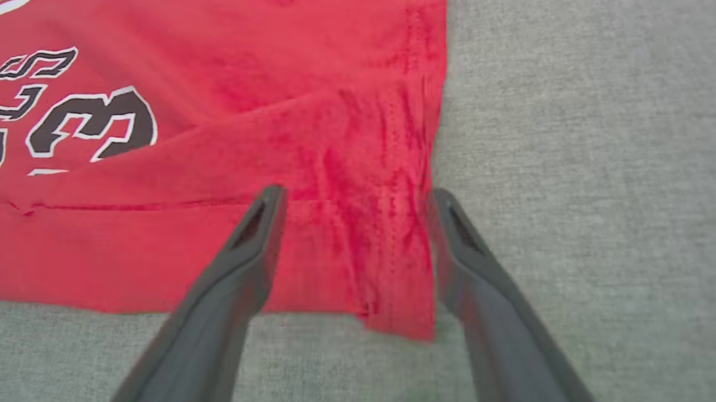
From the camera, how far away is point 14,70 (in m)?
0.225

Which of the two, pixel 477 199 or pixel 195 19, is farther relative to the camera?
pixel 195 19

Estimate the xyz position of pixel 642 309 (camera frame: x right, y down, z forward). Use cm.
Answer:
(7.8, 3.0, 10.6)

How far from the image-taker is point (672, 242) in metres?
0.110

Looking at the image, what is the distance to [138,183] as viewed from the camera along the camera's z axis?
16.4 centimetres

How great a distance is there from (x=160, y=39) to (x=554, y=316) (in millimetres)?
222

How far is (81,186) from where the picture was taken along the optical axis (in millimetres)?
173

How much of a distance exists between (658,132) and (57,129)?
0.870 ft

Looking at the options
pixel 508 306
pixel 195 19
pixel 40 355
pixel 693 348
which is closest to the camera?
pixel 508 306

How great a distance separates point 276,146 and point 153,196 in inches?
2.39

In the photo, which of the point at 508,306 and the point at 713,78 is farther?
the point at 713,78

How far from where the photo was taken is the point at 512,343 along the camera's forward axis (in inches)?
2.65

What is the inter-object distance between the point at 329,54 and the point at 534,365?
14.8cm

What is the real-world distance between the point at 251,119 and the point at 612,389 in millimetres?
144

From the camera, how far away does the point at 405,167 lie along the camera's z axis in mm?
135

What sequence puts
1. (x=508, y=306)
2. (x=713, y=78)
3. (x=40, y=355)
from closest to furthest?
(x=508, y=306)
(x=713, y=78)
(x=40, y=355)

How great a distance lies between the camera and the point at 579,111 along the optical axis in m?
0.132

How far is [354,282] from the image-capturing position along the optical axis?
13.0 cm

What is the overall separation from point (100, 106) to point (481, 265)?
206mm

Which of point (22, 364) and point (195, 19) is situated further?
point (195, 19)

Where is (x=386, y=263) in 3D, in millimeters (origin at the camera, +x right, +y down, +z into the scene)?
(9, 20, 127)

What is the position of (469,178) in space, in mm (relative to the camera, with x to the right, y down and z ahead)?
(38, -8, 132)

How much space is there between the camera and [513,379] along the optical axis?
6.4 cm
